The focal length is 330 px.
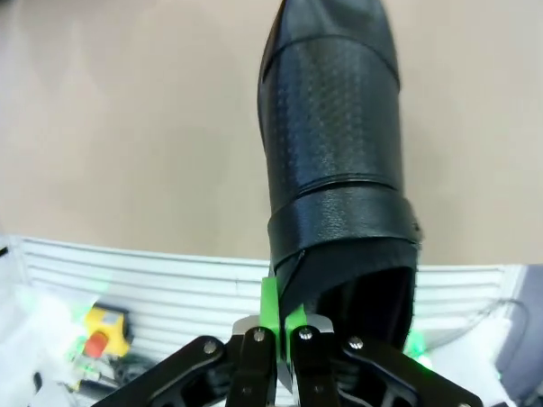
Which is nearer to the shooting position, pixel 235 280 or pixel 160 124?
pixel 160 124

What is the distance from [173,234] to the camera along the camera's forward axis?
35.2cm

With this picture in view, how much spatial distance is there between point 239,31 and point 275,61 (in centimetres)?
18.1

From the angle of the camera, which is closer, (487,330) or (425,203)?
(425,203)

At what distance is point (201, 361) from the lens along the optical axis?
92 millimetres

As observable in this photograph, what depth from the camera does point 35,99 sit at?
0.317 m

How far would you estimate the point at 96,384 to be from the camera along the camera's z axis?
1.998 feet

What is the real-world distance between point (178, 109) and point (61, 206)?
0.202 m

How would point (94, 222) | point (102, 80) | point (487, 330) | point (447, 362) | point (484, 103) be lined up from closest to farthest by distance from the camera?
point (484, 103) < point (102, 80) < point (94, 222) < point (447, 362) < point (487, 330)

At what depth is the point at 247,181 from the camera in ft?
1.077

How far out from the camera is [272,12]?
27.7cm

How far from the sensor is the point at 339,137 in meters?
0.125

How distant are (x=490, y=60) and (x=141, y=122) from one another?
37.7cm

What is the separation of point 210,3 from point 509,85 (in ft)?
1.073

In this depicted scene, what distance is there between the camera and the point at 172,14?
0.929 ft

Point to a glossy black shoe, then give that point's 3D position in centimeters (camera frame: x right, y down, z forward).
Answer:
(337,164), at (2.5, -1.5, 12.3)

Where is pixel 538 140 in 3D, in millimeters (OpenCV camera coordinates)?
(312, -75, 285)

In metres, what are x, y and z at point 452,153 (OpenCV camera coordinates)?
(0.188, -0.052, 0.302)
